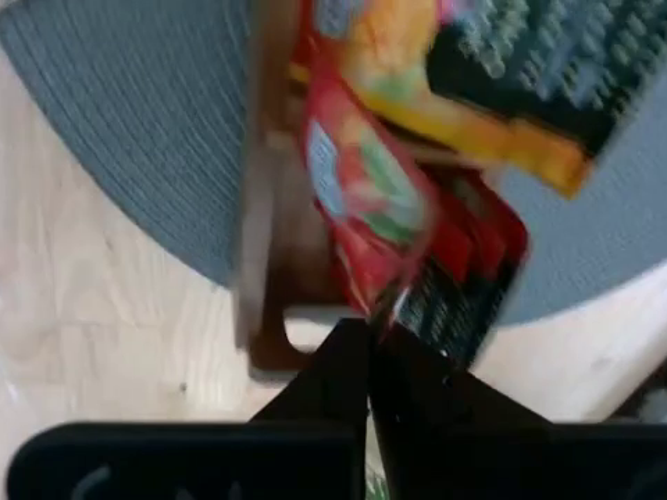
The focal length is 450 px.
(1) Depth to the point at (609,360), please. Tell me briefly.
Solution: The point at (609,360) sits about 33.6 cm away.
(2) Guess how far the point at (528,204) is from the lens. Tell me briefly.
Solution: About 22.3 cm from the camera.
(3) So how far away from us is the point at (318,96) in this picture? Tell me briefly.
Solution: Roughly 11.2 cm.
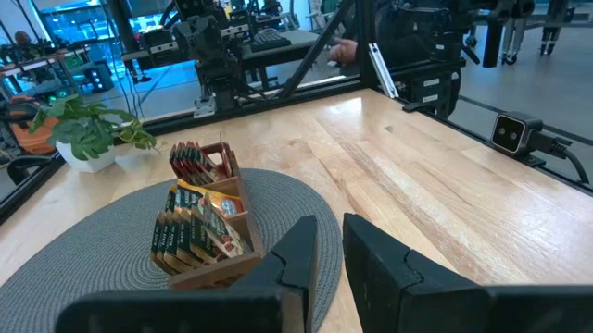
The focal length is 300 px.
(4) Depth to the point at (76,113), please. Tell me briefly.
Solution: The point at (76,113) sits about 50.6 cm away.
(5) Guess how far the point at (346,162) is from the lens. Tell me briefly.
Solution: About 44.5 cm from the camera.
(6) So how far away from us is the point at (447,263) in this picture? Tell me briefly.
Solution: Roughly 26.5 cm.
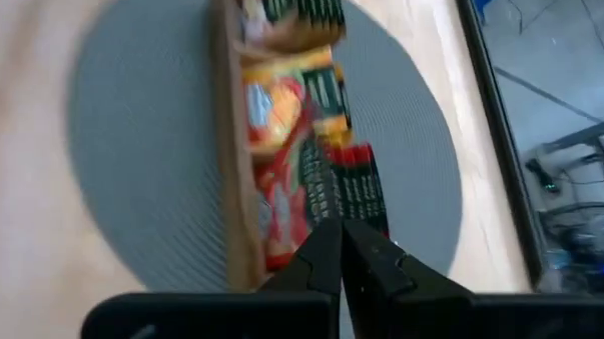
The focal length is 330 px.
(7) Depth to the point at (126,208), please. Tell me briefly.
Solution: The point at (126,208) sits about 20.5 cm away.
(8) Guess how far the point at (597,77) is from the lens. Tell me briefly.
Solution: About 320.3 cm from the camera.
(9) So how far away from us is the point at (49,15) in this picture? Tell me briefly.
Solution: Roughly 22.5 cm.
